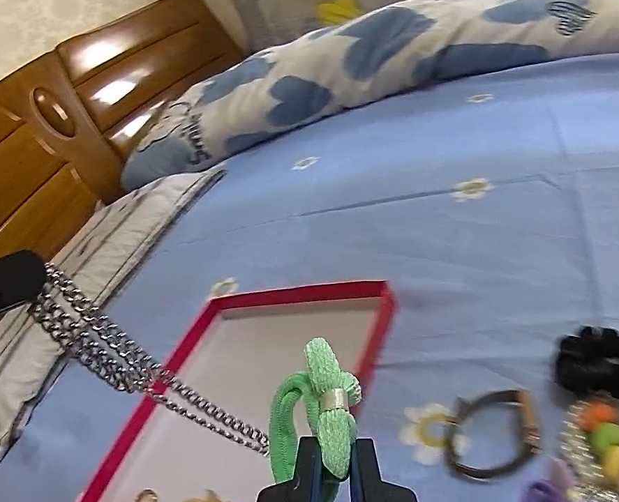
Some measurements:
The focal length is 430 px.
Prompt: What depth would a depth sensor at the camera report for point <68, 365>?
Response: Measured from the camera, point <68, 365> is 57.5 cm away.

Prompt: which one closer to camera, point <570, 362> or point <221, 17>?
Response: Weighing point <570, 362> against point <221, 17> for camera distance, the nearer is point <570, 362>.

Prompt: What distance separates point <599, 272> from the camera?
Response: Point <599, 272> appears at a camera distance of 28.8 cm.

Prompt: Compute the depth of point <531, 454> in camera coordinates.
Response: The camera is separated from point <531, 454> by 20.4 cm.

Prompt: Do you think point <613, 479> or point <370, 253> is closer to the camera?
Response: Of point <613, 479> and point <370, 253>, the camera is closer to point <613, 479>.

